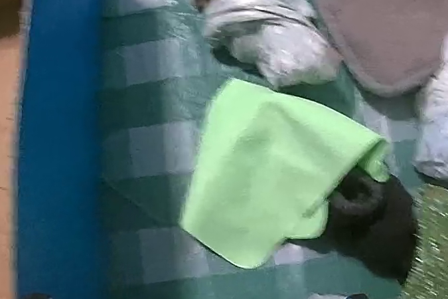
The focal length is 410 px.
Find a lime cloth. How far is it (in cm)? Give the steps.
Pixel: (267, 172)
Opposite edges: (263, 264), (311, 100)
Size in the image = √((311 - 263)² + (264 - 100)²) = 171 px
Real size ≈ 8.7 cm
Distance = focal length × real size / size in the image = 410 × 8.7 / 171 = 20.9 cm
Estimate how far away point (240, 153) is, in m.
0.199
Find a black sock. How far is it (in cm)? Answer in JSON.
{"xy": [373, 225], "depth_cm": 17.6}
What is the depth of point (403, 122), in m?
0.224
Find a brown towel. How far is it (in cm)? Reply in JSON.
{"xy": [419, 6], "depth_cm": 21.4}
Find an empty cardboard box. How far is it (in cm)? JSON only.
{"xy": [54, 152], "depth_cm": 15.4}
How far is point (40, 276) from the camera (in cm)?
12.8
